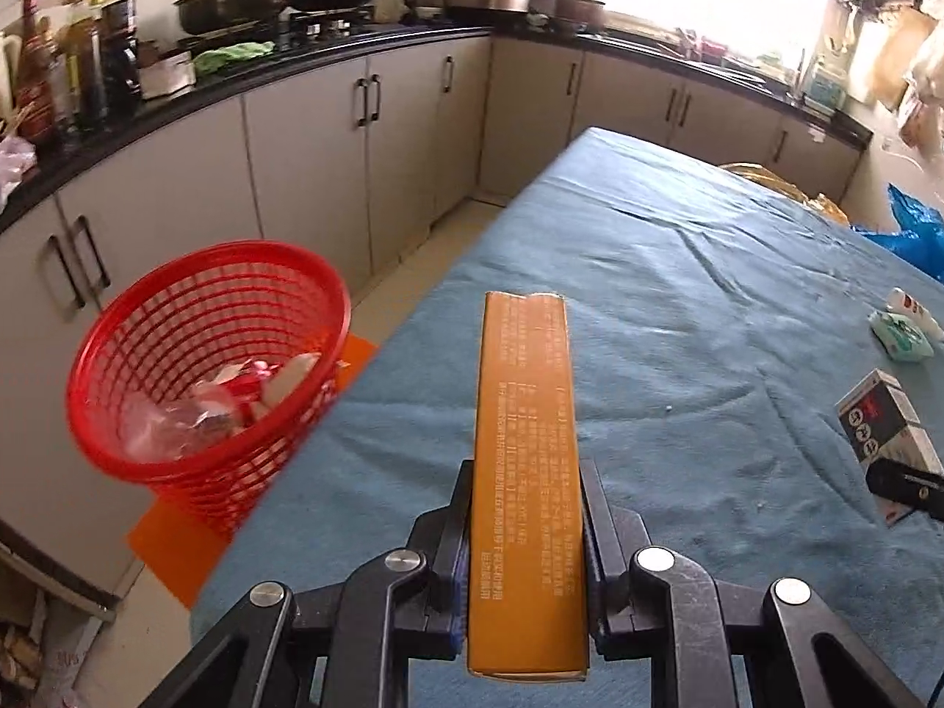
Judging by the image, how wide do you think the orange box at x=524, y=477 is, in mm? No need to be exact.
23 mm.

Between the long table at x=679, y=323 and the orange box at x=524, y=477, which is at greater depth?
The long table.

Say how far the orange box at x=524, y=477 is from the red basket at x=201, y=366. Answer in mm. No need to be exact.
348 mm.

